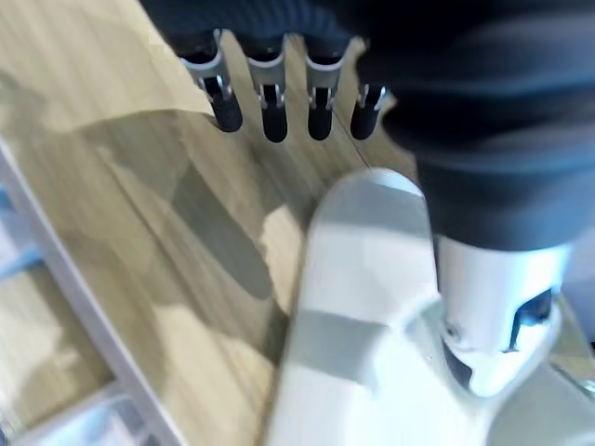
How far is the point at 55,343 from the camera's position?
341 mm

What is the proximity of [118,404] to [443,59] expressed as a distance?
0.427 meters

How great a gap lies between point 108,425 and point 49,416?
61mm

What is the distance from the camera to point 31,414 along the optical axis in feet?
0.994

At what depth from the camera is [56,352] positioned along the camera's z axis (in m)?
0.339

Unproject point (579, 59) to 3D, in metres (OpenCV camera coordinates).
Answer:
(0.095, -0.062, 0.098)

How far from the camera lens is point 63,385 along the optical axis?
332mm

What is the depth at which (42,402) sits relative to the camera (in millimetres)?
313

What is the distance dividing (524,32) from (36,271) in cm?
47.4

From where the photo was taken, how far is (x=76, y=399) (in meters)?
0.333

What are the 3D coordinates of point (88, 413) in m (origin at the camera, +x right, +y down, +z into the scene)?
(-0.233, 0.188, 0.313)

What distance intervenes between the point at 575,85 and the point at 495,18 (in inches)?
1.79

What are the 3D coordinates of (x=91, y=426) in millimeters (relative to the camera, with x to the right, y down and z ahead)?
(-228, 203, 311)

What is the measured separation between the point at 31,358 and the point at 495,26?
478 millimetres

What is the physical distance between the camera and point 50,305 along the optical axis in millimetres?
347

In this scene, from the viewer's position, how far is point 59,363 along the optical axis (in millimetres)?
337

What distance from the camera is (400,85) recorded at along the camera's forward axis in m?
0.128
